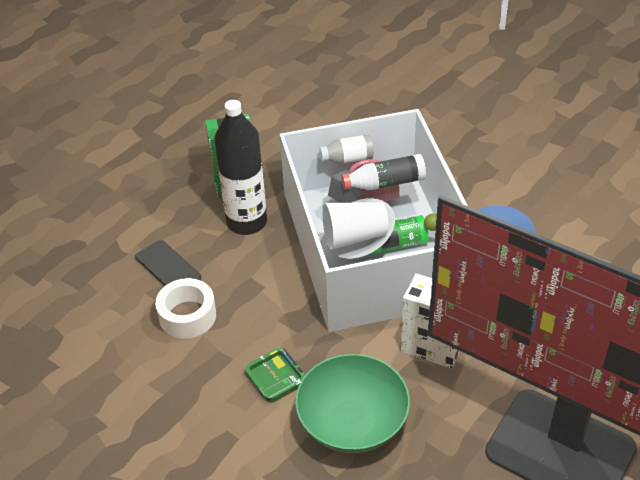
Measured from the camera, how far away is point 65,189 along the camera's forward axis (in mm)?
2167

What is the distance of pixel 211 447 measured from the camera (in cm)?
169.3

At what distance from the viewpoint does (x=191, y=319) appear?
6.012ft

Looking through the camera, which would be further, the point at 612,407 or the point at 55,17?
the point at 55,17

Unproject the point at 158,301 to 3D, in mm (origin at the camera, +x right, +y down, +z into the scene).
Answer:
(-310, 118, 1866)

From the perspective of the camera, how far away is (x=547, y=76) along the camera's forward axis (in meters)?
2.397

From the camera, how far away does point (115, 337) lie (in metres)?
1.870

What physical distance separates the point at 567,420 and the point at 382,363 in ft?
1.087

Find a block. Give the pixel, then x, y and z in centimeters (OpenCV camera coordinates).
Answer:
[340, 190], at (4.2, -10.1, 198.2)

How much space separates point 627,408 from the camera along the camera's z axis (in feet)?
4.896

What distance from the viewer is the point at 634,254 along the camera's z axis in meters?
1.976

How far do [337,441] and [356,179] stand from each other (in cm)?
53.6

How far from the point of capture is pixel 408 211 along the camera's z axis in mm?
2079

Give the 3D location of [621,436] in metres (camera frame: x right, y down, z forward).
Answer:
(0.517, 0.337, 1.671)

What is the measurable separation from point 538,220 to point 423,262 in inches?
15.34

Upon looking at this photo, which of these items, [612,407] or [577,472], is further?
[577,472]

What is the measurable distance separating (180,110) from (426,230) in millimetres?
731

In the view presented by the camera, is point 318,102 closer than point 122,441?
No
